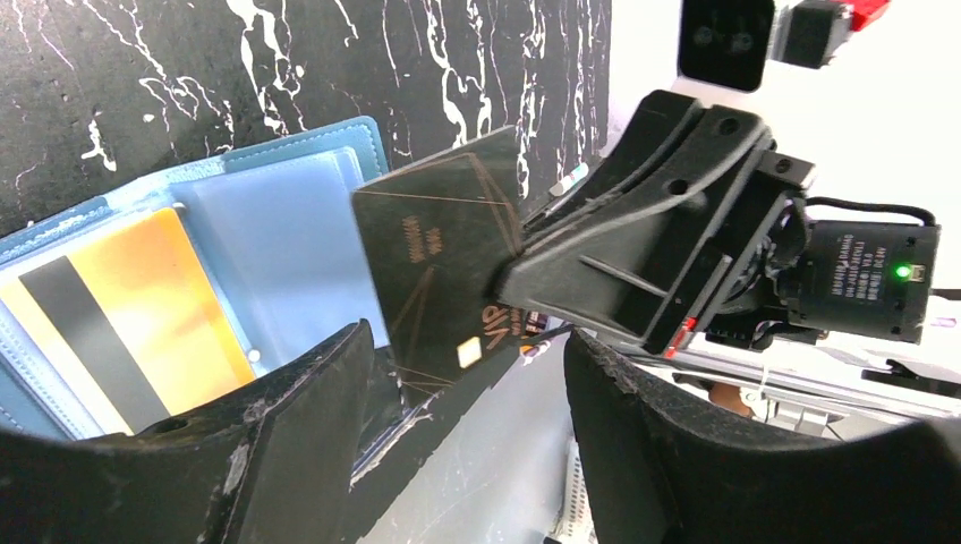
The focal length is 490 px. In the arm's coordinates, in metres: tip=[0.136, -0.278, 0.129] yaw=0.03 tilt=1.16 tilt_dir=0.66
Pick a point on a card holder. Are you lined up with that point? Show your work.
Card holder: at (188, 278)
Spot straight below the gripper: (432, 327)
Error right in the image ≈ -0.020 m
Error up in the image ≈ 0.008 m
Image right, in the arm's axes = (cos(yaw), sin(yaw)) = (cos(0.03), sin(0.03)) = (1.000, 0.030)
Image up, in the arm's axes = (-sin(yaw), cos(yaw)) = (-0.030, 1.000)
Move = error right × image right + error up × image up = -0.020 × (1.000, 0.030) + 0.008 × (-0.030, 1.000) = (-0.020, 0.007) m
New position = tip + move = (0.136, -0.278) + (-0.020, 0.007) = (0.116, -0.271) m
Length of the move = √((-0.020)² + 0.007²) = 0.021 m
Lined up (within 0.02 m)? 0.021 ≥ 0.02, so no
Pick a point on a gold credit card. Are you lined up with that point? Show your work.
Gold credit card: at (115, 306)
Spot straight below the gripper: (432, 327)
Error right in the image ≈ -0.045 m
Error up in the image ≈ 0.004 m
Image right, in the arm's axes = (cos(yaw), sin(yaw)) = (cos(0.03), sin(0.03)) = (1.000, 0.030)
Image up, in the arm's axes = (-sin(yaw), cos(yaw)) = (-0.030, 1.000)
Move = error right × image right + error up × image up = -0.045 × (1.000, 0.030) + 0.004 × (-0.030, 1.000) = (-0.045, 0.003) m
New position = tip + move = (0.136, -0.278) + (-0.045, 0.003) = (0.091, -0.275) m
Length of the move = √((-0.045)² + 0.003²) = 0.045 m
Lined up (within 0.02 m)? 0.045 ≥ 0.02, so no
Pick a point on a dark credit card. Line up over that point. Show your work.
Dark credit card: at (435, 212)
Spot straight below the gripper: (432, 327)
Error right in the image ≈ -0.007 m
Error up in the image ≈ 0.038 m
Image right, in the arm's axes = (cos(yaw), sin(yaw)) = (cos(0.03), sin(0.03)) = (1.000, 0.030)
Image up, in the arm's axes = (-sin(yaw), cos(yaw)) = (-0.030, 1.000)
Move = error right × image right + error up × image up = -0.007 × (1.000, 0.030) + 0.038 × (-0.030, 1.000) = (-0.008, 0.038) m
New position = tip + move = (0.136, -0.278) + (-0.008, 0.038) = (0.128, -0.240) m
Length of the move = √((-0.008)² + 0.038²) = 0.039 m
Lined up before the move (within 0.02 m)? 0.039 ≥ 0.02, so no
